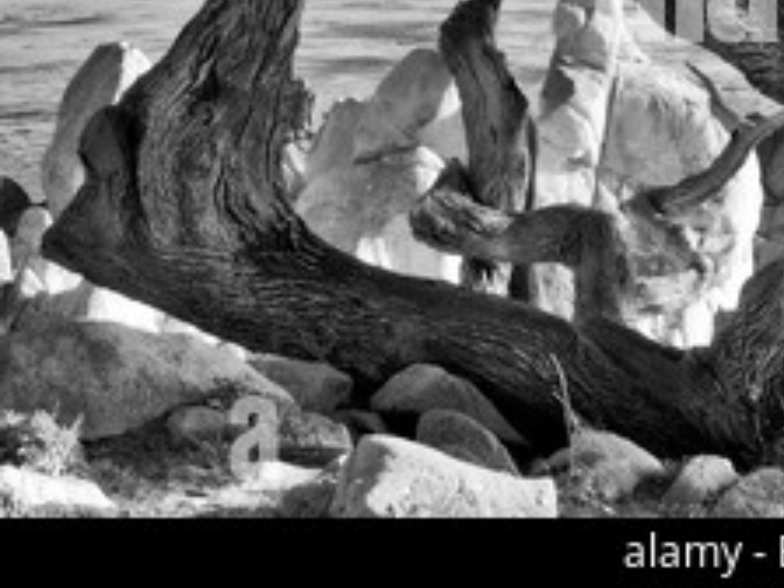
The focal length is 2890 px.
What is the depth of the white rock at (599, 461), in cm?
935.9
